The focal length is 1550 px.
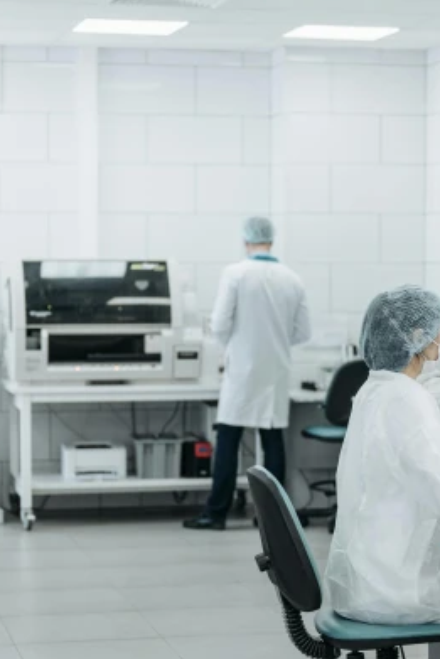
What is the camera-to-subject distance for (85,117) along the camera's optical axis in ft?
27.7

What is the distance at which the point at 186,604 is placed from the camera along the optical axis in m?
6.12

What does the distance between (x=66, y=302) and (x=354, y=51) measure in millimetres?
2122

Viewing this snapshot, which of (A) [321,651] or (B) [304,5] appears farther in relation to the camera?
(B) [304,5]

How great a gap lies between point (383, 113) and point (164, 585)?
327 cm

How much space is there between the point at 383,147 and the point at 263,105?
73 centimetres

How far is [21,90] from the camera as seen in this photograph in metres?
8.48

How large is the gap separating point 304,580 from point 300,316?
432 centimetres

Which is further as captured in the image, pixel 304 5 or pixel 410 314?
pixel 304 5

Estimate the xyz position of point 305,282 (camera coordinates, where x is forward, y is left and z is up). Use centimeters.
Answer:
(848, -47, 26)

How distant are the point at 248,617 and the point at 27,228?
3.31 m

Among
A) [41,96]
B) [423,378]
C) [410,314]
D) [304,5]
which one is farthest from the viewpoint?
[41,96]

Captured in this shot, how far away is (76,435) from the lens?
334 inches

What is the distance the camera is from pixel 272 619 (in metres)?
5.82

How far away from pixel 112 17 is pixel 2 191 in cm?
139

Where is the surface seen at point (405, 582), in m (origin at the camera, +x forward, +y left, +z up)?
(3.53, -0.43, -0.58)

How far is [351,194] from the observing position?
8493 millimetres

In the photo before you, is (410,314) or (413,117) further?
(413,117)

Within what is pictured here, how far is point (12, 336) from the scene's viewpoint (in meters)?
7.98

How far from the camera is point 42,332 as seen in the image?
7.89m

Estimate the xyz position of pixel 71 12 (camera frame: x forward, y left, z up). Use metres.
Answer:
(7.31, 0.69, 1.49)

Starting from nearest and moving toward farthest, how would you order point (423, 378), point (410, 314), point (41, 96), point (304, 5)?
point (410, 314)
point (423, 378)
point (304, 5)
point (41, 96)

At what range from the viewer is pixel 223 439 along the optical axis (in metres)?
7.74
